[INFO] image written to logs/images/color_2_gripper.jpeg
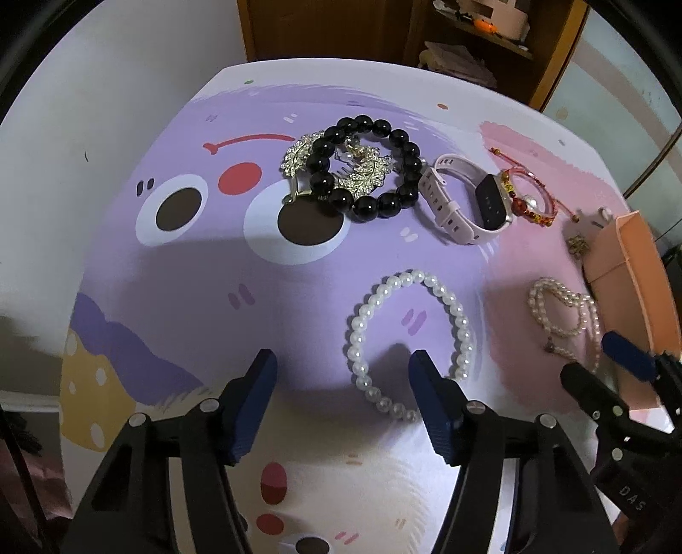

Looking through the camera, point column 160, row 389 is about 117 millimetres away.
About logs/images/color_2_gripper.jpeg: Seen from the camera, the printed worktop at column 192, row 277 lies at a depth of 142 millimetres.
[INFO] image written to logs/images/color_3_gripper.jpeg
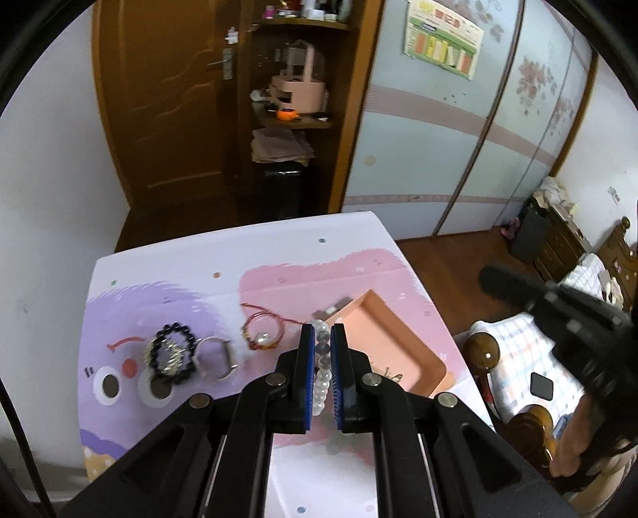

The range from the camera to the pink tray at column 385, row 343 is 366 millimetres.
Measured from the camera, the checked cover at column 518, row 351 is 531 millimetres away.
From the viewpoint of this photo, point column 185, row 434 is 51 millimetres away.
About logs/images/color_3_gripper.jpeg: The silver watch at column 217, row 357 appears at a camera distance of 326 millimetres.
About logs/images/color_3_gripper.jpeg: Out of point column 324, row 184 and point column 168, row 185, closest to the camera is point column 324, row 184.
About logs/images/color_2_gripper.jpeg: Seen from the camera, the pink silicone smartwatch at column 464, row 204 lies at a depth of 168 millimetres.
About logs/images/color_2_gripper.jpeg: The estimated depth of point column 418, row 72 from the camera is 256 millimetres.
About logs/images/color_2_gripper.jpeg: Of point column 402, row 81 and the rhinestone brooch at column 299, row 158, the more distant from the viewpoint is point column 402, row 81.
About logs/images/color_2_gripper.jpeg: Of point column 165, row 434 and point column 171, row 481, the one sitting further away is point column 171, row 481.
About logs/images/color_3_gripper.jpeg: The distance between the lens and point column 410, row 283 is 454 millimetres.
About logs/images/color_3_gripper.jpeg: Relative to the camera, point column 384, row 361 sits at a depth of 348 millimetres.
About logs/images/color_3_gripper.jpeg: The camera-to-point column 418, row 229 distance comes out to 1466 millimetres.
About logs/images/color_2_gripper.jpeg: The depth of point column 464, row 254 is 153 millimetres.
